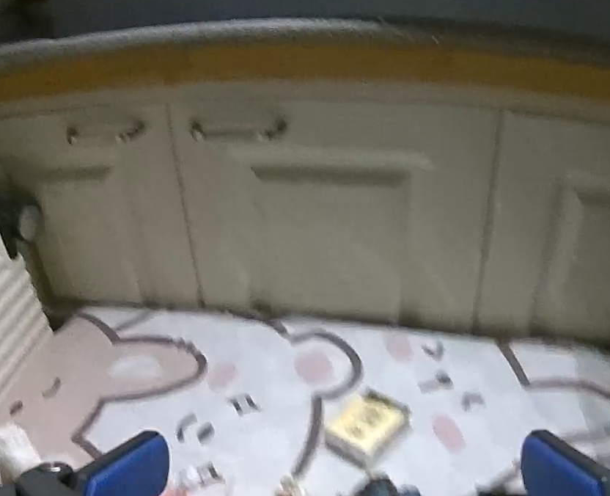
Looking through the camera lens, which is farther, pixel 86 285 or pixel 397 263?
pixel 86 285

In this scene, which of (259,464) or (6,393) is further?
(6,393)

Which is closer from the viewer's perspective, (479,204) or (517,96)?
(517,96)

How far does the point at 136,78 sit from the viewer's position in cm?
47.9

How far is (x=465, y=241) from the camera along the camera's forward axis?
0.533 metres

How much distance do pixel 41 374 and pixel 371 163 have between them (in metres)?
0.453

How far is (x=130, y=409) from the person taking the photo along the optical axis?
1.762ft

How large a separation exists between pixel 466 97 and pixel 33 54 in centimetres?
42.8

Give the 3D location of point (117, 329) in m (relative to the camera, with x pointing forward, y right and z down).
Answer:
(0.639, -0.237, 0.100)

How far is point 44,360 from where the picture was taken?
595 mm

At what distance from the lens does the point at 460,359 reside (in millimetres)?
584

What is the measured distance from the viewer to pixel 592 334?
544 millimetres

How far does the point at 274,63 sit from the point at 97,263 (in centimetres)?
34.4

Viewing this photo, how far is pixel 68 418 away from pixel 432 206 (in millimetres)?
450

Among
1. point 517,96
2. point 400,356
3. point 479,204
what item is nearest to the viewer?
point 517,96

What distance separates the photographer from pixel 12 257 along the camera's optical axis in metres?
0.590

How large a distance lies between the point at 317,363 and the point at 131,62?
376 millimetres

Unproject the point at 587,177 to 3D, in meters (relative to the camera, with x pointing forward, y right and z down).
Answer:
(0.456, 0.268, -0.070)

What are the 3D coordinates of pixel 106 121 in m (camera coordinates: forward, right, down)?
(0.520, -0.208, -0.133)

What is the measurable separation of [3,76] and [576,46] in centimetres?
55.8

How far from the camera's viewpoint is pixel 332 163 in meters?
0.527

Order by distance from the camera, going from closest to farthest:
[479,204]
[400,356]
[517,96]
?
[517,96], [479,204], [400,356]

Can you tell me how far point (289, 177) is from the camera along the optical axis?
1.793 feet
